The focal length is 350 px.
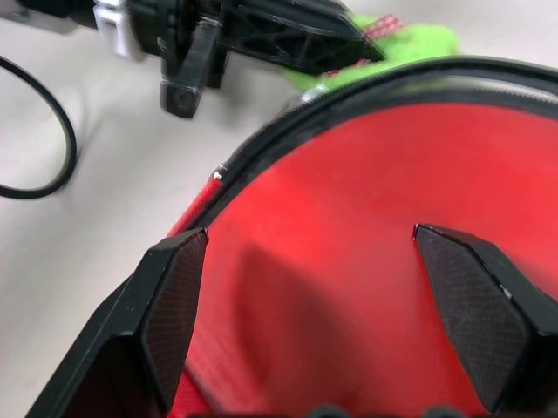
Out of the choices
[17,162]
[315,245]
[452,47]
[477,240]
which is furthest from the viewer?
[17,162]

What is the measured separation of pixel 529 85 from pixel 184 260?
0.132 m

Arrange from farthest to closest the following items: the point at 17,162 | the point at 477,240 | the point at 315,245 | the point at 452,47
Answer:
the point at 17,162
the point at 452,47
the point at 315,245
the point at 477,240

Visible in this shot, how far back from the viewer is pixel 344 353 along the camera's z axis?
3.77 inches

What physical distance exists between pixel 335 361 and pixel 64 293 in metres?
0.126

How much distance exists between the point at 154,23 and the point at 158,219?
0.083 meters

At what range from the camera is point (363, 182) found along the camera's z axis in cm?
12.2

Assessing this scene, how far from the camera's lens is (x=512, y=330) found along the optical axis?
0.063 metres

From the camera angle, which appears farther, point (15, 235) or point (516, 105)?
point (15, 235)

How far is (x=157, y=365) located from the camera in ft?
0.211

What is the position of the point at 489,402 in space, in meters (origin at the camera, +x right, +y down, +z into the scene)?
(0.044, 0.040, 0.069)

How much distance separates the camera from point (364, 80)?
136 millimetres

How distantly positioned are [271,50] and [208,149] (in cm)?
5.6

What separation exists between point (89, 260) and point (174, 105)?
0.286 feet

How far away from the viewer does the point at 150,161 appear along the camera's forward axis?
0.179 m

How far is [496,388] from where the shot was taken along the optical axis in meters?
0.067

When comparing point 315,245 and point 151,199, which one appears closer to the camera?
point 315,245

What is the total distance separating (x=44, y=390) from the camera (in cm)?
5.5

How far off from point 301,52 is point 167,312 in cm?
11.8

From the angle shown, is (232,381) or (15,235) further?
(15,235)

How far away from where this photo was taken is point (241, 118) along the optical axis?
0.575 feet

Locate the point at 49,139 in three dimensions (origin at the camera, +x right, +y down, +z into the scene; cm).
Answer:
(-13.5, -4.1, 20.4)

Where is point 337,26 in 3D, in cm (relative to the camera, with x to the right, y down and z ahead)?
(2.5, -7.3, 13.6)
